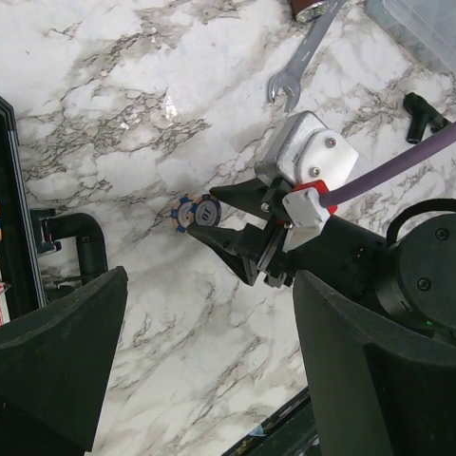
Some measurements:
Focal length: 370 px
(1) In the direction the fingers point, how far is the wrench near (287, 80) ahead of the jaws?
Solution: 33.0 cm ahead.
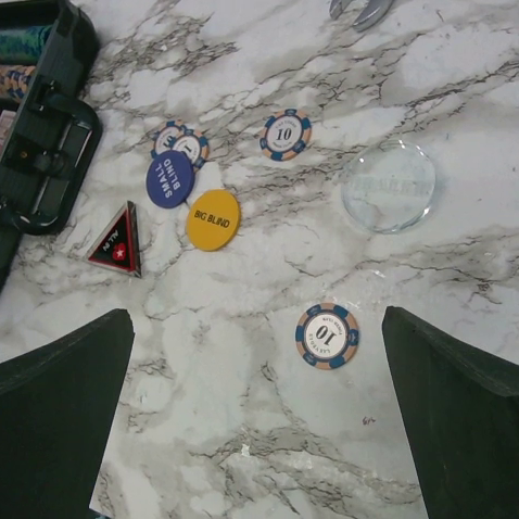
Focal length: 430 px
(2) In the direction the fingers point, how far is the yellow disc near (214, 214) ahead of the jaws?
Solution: 15.3 cm ahead.
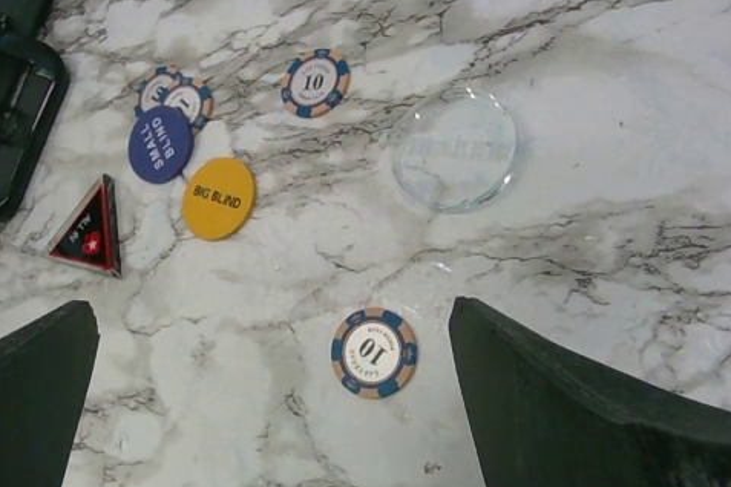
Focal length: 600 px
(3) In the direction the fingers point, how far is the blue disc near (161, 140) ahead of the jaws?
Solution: 19.6 cm ahead.
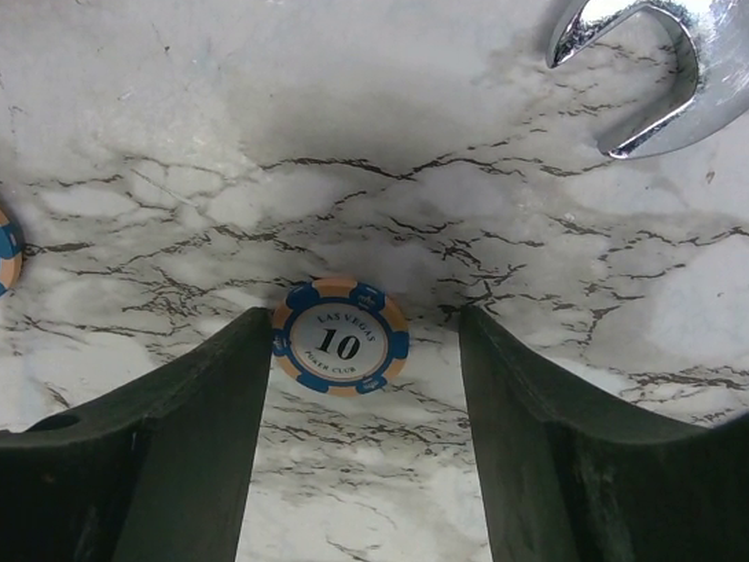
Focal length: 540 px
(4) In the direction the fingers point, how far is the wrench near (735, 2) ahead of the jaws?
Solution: 2.3 cm ahead.
